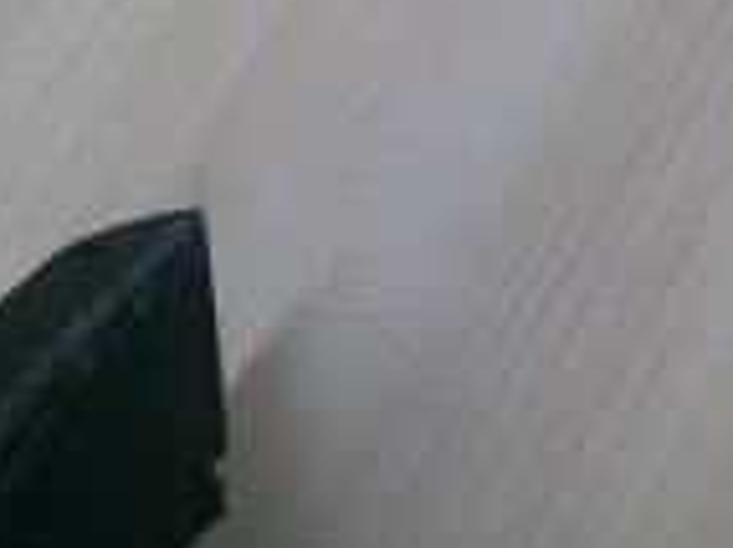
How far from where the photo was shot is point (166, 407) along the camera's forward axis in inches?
3.28

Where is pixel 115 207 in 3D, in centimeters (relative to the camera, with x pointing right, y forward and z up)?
(-2.5, 12.1, 0.7)

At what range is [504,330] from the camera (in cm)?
10.8

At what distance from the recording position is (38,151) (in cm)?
12.5

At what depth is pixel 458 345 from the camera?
0.355 feet

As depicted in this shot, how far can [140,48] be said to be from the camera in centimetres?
12.9

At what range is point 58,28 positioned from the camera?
13.1 cm

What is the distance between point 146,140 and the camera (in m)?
0.123

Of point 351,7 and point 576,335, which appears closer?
point 576,335

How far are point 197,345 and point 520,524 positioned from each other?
3.4 cm

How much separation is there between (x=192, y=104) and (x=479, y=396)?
0.046 m

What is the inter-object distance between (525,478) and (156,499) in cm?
3.5

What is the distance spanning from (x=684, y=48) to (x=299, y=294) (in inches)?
1.94

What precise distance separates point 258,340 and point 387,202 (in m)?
0.019

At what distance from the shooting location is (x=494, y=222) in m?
0.113

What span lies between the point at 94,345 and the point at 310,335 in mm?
37

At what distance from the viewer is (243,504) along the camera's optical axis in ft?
0.346

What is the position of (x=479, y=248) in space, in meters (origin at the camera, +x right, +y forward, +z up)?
(0.012, 0.112, 0.003)

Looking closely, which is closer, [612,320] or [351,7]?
[612,320]

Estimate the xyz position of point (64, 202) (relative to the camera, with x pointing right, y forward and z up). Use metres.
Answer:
(-0.030, 0.122, 0.008)
